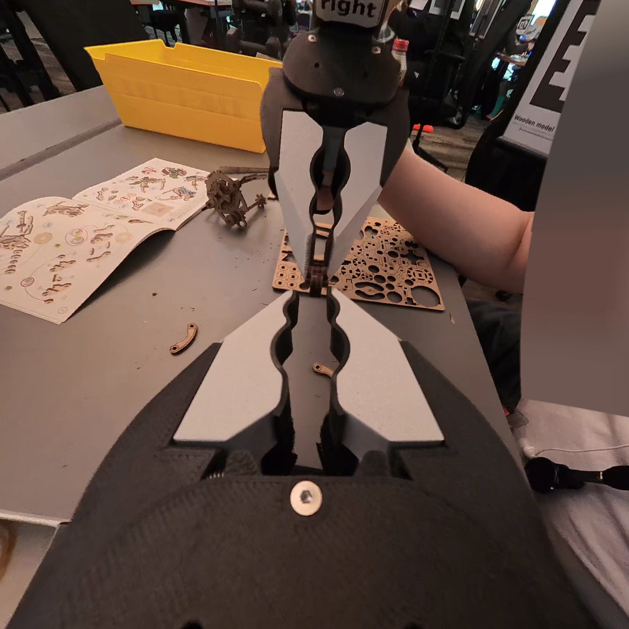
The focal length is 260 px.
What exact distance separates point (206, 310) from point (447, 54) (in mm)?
2165

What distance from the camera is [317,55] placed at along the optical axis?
162mm

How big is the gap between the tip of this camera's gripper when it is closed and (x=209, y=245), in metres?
0.197

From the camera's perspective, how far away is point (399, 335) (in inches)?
9.73

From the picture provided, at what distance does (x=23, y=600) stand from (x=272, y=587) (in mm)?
154

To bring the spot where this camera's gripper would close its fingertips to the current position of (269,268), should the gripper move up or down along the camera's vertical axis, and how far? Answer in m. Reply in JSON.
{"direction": "up", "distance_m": 0.036}

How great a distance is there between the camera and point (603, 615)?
20.8 cm

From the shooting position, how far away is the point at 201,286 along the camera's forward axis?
0.257 m

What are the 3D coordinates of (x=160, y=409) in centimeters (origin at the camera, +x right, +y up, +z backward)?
(-4.2, -2.6, -7.2)

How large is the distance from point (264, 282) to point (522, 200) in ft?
2.923

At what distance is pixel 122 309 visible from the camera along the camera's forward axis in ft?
0.747

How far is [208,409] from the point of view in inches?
2.81

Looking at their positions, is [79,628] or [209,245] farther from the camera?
[209,245]

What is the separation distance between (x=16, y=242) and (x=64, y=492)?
0.790 feet

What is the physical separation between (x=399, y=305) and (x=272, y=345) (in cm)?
20.6

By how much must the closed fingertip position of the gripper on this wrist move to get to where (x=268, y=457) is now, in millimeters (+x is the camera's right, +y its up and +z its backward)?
(-29, -105, -15)

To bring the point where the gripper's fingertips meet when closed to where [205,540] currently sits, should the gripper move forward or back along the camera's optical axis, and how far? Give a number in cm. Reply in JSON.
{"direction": "back", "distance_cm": 10.8}

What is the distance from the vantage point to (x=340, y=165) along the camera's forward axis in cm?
16.6

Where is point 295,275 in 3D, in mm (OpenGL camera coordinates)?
(-20, 41, -276)

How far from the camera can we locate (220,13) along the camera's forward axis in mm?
3260

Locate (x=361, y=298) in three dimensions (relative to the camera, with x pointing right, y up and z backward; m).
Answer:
(0.048, 0.016, -0.267)

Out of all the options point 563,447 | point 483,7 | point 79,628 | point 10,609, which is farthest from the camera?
point 483,7

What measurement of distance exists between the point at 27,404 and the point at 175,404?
180mm

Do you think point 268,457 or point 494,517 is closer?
point 494,517

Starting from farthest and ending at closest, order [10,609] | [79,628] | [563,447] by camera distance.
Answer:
[563,447]
[10,609]
[79,628]

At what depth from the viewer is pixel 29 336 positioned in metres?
0.201

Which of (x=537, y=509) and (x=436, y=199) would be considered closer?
(x=537, y=509)
